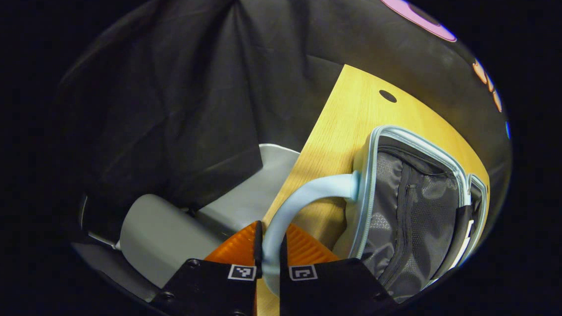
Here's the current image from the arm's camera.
Is the spot at column 278, row 98 in front of the grey chair near column 165, row 235, as seen from the camera? (yes/no)
=> No
Report the depth value at the spot at column 214, row 257. [centimeters] Answer in a sentence.
=> The spot at column 214, row 257 appears at a camera distance of 7.2 centimeters.
Estimate, in the real 3D scene, the distance from the spot at column 365, row 182 to the grey chair near column 165, row 235. [centimeters] Answer in a sentence.
=> The spot at column 365, row 182 and the grey chair near column 165, row 235 are 48.4 centimeters apart.
What depth does the camera see the spot at column 255, row 181 at in centimeters? Answer in a sentence.
=> The spot at column 255, row 181 sits 91.3 centimeters from the camera.
